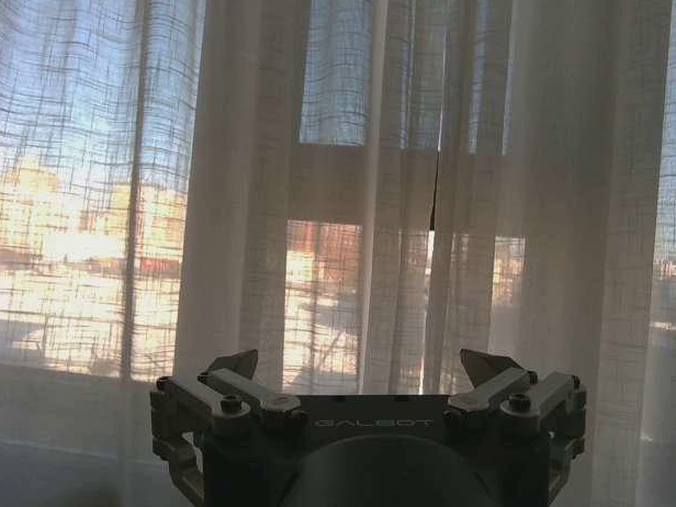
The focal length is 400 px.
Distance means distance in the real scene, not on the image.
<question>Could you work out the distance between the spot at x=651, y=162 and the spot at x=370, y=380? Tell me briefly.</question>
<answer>Somewhere around 1.32 m.</answer>
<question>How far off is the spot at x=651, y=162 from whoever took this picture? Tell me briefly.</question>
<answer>It's 1.47 m away.</answer>
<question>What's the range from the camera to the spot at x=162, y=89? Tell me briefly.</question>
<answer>Around 1.56 m.</answer>
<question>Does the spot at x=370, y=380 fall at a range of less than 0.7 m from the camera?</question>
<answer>No</answer>
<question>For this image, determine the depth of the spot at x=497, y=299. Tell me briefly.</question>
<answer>Looks like 1.58 m.</answer>
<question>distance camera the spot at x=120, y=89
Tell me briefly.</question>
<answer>Looks like 1.68 m.</answer>
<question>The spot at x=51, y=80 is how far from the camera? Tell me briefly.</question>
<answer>1.65 m or so.</answer>
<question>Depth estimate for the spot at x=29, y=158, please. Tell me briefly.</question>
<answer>Estimated at 1.64 m.</answer>
